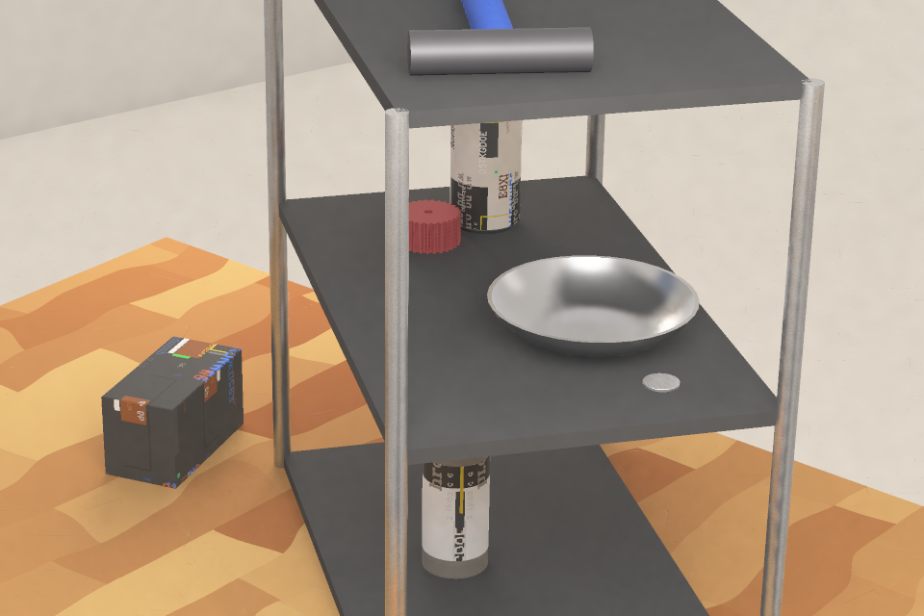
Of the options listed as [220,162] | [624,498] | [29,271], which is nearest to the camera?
[624,498]

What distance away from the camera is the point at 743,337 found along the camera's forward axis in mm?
4306

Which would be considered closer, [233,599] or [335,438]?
[233,599]

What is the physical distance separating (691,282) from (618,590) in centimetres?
283.6

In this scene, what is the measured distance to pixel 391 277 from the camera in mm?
1391

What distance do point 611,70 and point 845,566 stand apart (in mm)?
529

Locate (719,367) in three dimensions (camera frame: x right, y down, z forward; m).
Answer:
(0.171, 0.039, 1.561)

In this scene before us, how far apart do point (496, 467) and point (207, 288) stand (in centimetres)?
45.7

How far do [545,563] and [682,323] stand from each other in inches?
11.20

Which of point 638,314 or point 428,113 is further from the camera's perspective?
point 638,314

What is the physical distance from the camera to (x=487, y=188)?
1.743 m

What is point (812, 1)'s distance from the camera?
20.379 ft

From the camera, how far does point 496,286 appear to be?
1608mm

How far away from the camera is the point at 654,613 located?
1.695 metres

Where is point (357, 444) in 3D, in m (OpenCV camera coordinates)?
(-0.087, 0.113, 1.949)

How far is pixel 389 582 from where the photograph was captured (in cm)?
147.9

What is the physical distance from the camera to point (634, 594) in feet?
5.640
